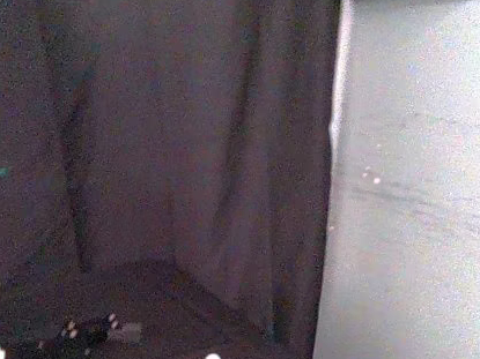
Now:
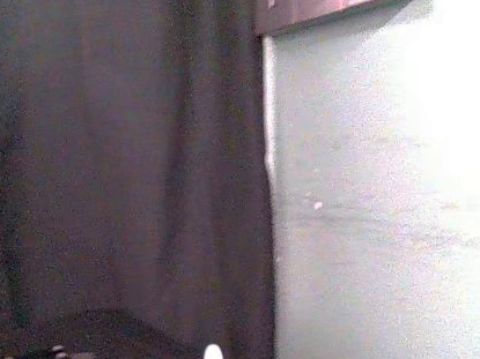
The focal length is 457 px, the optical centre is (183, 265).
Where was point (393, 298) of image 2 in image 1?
[439, 283]
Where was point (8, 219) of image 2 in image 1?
[77, 174]
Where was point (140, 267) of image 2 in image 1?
[195, 224]
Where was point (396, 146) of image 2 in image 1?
[466, 131]
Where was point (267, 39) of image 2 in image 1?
[347, 0]
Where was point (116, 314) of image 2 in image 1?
[169, 267]
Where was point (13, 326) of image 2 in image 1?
[77, 269]
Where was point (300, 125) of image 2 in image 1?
[370, 95]
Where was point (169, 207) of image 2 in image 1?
[228, 169]
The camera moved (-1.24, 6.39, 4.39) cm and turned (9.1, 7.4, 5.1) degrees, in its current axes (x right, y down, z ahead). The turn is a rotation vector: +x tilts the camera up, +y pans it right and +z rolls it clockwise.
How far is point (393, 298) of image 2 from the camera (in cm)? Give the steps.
In image 1: (439, 283)
Lens distortion: small
Corrected for the turn = (439, 283) rotated by (-9.1, -7.4, -5.1) degrees = (373, 334)
Shift in y = 334 - 298 = 36 px
Pixels from centre = 334 - 265 = 69 px
Depth = (focal length * move down - pixels from centre * move ahead) / shift = (457 * 6.39 - 69 * 4.39) / 36 = (2920.23 - 302.91) / 36 = 2617.32 / 36 = 72.7 cm
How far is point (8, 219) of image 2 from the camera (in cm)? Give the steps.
In image 1: (77, 174)
Lens distortion: small
Corrected for the turn = (77, 174) rotated by (-9.1, -7.4, -5.1) degrees = (10, 258)
Shift in y = 258 - 219 = 39 px
Pixels from centre = 258 - 265 = -7 px
Depth = (focal length * move down - pixels from centre * move ahead) / shift = (457 * 6.39 - (-7) * 4.39) / 39 = (2920.23 - (-30.73)) / 39 = 2950.96 / 39 = 75.7 cm
